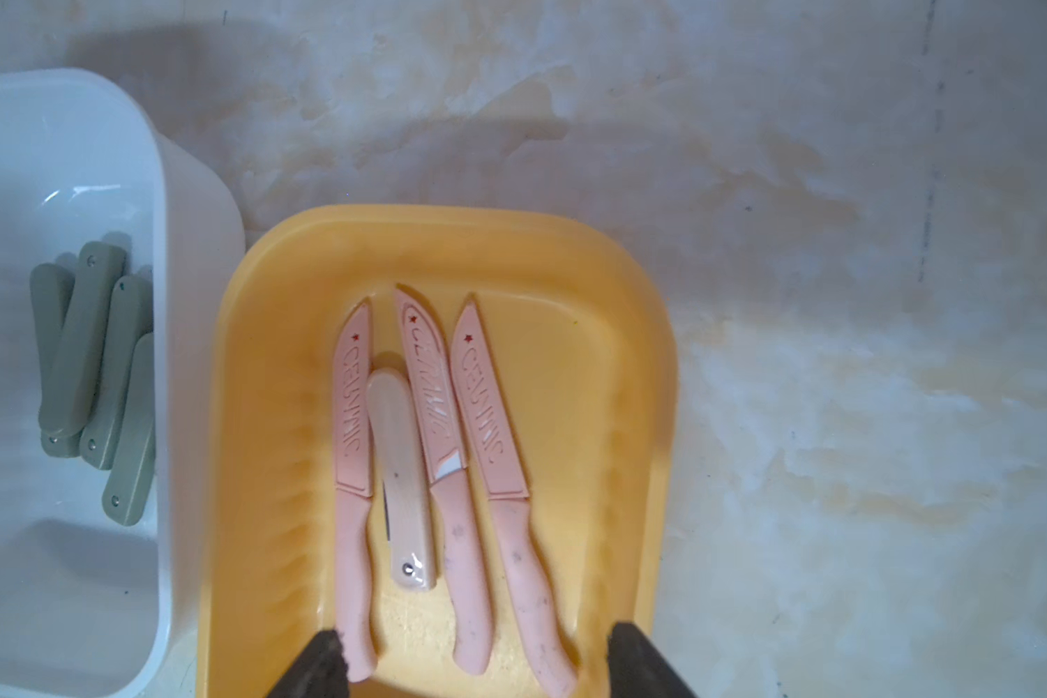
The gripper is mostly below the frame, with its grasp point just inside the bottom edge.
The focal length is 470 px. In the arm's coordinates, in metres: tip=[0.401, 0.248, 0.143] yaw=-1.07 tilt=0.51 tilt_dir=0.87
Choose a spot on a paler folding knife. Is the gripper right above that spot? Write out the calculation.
Paler folding knife: pixel (401, 467)
Going straight down, the gripper lands at: (523, 520)
Gap right in the picture ≈ -0.059 m
Gap up in the picture ≈ 0.022 m
Picture right, in the arm's axes = (cos(yaw), sin(yaw)) = (cos(-1.07), sin(-1.07)) = (0.480, -0.877)
Picture up, in the arm's axes = (-sin(yaw), cos(yaw)) = (0.877, 0.480)
Move = gap right * picture right + gap up * picture up = -0.059 * (0.480, -0.877) + 0.022 * (0.877, 0.480) = (-0.009, 0.062) m
New position = tip + move = (0.401, 0.248) + (-0.009, 0.062) = (0.392, 0.310) m
Distance to move = sqrt((-0.009)^2 + 0.062^2) = 0.063 m
Lined up (within 0.02 m)? 0.063 >= 0.02, so no
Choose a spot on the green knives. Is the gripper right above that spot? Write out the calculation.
Green knives: pixel (84, 352)
Going straight down, the gripper lands at: (523, 520)
Gap right in the picture ≈ -0.227 m
Gap up in the picture ≈ 0.074 m
Picture right, in the arm's axes = (cos(yaw), sin(yaw)) = (cos(-1.07), sin(-1.07)) = (0.480, -0.877)
Picture up, in the arm's axes = (-sin(yaw), cos(yaw)) = (0.877, 0.480)
Move = gap right * picture right + gap up * picture up = -0.227 * (0.480, -0.877) + 0.074 * (0.877, 0.480) = (-0.044, 0.235) m
New position = tip + move = (0.401, 0.248) + (-0.044, 0.235) = (0.357, 0.483) m
Distance to move = sqrt((-0.044)^2 + 0.235^2) = 0.239 m
Lined up (within 0.02 m)? 0.239 >= 0.02, so no
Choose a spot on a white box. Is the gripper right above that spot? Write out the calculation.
White box: pixel (14, 603)
Going straight down, the gripper lands at: (523, 520)
Gap right in the picture ≈ -0.263 m
Gap up in the picture ≈ -0.049 m
Picture right, in the arm's axes = (cos(yaw), sin(yaw)) = (cos(-1.07), sin(-1.07)) = (0.480, -0.877)
Picture up, in the arm's axes = (-sin(yaw), cos(yaw)) = (0.877, 0.480)
Move = gap right * picture right + gap up * picture up = -0.263 * (0.480, -0.877) + (-0.049) * (0.877, 0.480) = (-0.169, 0.207) m
New position = tip + move = (0.401, 0.248) + (-0.169, 0.207) = (0.232, 0.455) m
Distance to move = sqrt((-0.169)^2 + 0.207^2) = 0.267 m
Lined up (within 0.02 m)? 0.267 >= 0.02, so no
